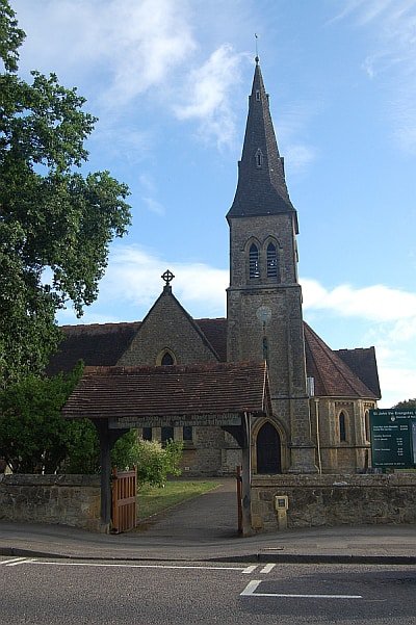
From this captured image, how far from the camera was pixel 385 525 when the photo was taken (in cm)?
1339

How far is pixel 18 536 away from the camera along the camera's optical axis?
506 inches

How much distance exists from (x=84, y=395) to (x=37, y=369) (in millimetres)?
5558

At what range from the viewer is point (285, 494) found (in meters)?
13.7

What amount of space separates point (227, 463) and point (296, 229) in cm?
1627

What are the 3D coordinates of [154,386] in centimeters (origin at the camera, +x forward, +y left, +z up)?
(1470, 124, -171)

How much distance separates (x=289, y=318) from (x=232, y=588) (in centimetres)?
2817

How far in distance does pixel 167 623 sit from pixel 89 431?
38.0ft

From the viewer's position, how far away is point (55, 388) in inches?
720

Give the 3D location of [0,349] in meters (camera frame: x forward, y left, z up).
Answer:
(16.73, 5.47, -0.99)

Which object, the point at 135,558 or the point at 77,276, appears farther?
the point at 77,276

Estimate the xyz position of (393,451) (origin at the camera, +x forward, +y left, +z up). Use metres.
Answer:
(14.57, -4.26, -3.20)

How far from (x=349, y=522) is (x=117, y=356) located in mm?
27227

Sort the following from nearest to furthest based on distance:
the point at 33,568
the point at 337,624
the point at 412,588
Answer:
the point at 337,624
the point at 412,588
the point at 33,568

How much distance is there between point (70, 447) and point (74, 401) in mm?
3487

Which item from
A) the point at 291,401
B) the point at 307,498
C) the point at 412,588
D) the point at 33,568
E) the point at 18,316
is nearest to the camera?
the point at 412,588

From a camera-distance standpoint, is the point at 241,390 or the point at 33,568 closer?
the point at 33,568

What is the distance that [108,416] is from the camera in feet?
45.0

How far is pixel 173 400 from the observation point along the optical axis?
13922mm

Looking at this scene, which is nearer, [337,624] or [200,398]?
[337,624]

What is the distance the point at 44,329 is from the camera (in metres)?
18.4

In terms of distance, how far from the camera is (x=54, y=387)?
60.2 feet

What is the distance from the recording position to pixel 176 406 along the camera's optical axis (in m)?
13.7
